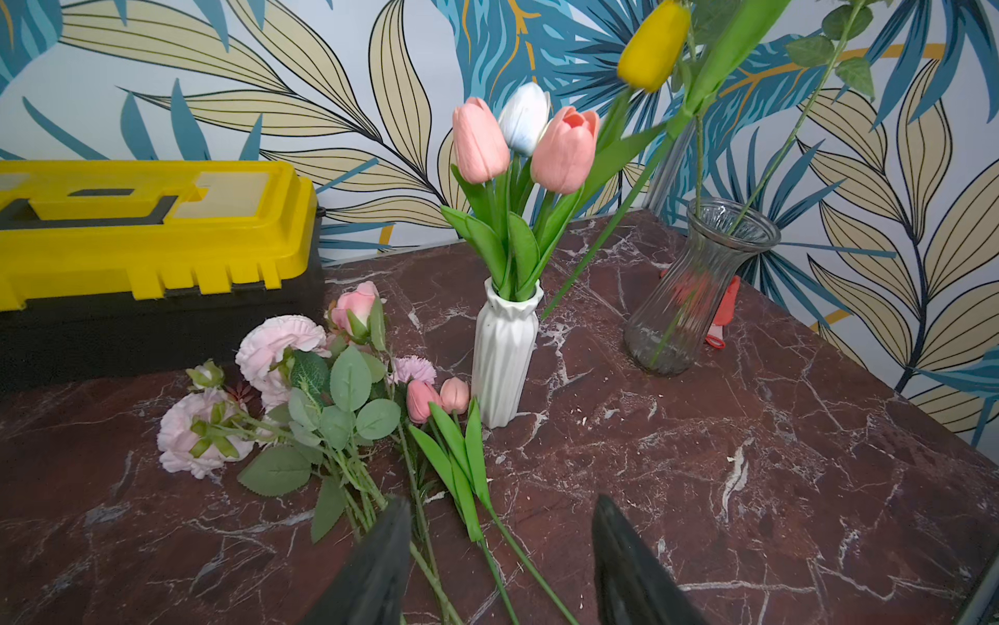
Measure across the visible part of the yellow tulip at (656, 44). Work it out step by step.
Actual span ≈ 2.9 cm
Edges: (637, 31), (677, 59)
Span in the image = √((677 - 637)² + (59 - 31)²) = 49 px
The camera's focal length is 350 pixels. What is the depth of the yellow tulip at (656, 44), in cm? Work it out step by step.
Depth = focal length × actual span / span in the image = 350 × 2.9 / 49 = 20.7 cm
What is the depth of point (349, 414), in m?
0.308
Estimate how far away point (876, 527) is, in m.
0.393
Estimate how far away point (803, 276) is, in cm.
67.4
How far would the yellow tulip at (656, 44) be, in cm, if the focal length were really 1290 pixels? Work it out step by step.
Depth = focal length × actual span / span in the image = 1290 × 2.9 / 49 = 76.3 cm
